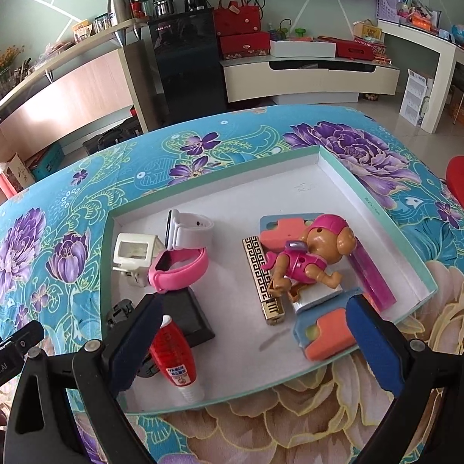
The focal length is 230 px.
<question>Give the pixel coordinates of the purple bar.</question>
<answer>371,275</answer>
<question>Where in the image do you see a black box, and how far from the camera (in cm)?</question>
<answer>193,318, 16.6 cm</answer>
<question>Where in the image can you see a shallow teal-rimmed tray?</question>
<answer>376,209</answer>
